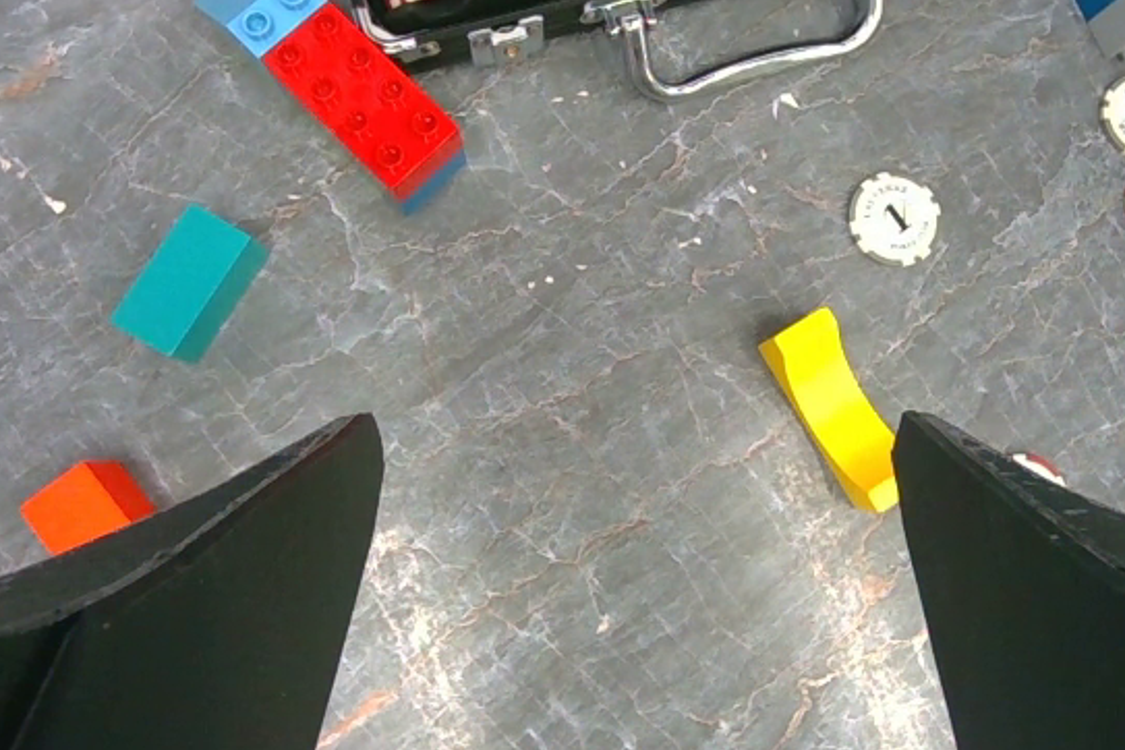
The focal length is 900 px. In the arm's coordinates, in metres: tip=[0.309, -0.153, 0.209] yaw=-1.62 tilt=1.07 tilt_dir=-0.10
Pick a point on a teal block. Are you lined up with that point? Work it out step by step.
Teal block: pixel (197, 276)
Going straight down, the gripper lands at: (588, 467)
Offset right in the picture ≈ -0.137 m
Offset up in the picture ≈ 0.065 m
Picture right, in the arm's axes = (cos(yaw), sin(yaw)) = (cos(-1.62), sin(-1.62)) = (-0.049, -0.999)
Picture up, in the arm's axes = (-sin(yaw), cos(yaw)) = (0.999, -0.049)
Move = offset right × picture right + offset up × picture up = -0.137 × (-0.049, -0.999) + 0.065 × (0.999, -0.049) = (0.072, 0.134) m
Goal = tip + move = (0.309, -0.153) + (0.072, 0.134) = (0.381, -0.019) m
Distance to move = √(0.072² + 0.134²) = 0.152 m
Lined up (within 0.02 m)? 0.152 ≥ 0.02, so no
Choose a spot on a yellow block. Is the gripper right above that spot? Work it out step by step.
Yellow block: pixel (806, 361)
Going straight down, the gripper lands at: (588, 467)
Offset right in the picture ≈ 0.081 m
Offset up in the picture ≈ 0.040 m
Picture right, in the arm's axes = (cos(yaw), sin(yaw)) = (cos(-1.62), sin(-1.62)) = (-0.049, -0.999)
Picture up, in the arm's axes = (-sin(yaw), cos(yaw)) = (0.999, -0.049)
Move = offset right × picture right + offset up × picture up = 0.081 × (-0.049, -0.999) + 0.040 × (0.999, -0.049) = (0.036, -0.083) m
Goal = tip + move = (0.309, -0.153) + (0.036, -0.083) = (0.345, -0.236) m
Distance to move = √(0.036² + (-0.083)²) = 0.090 m
Lined up (within 0.02 m)? 0.090 ≥ 0.02, so no
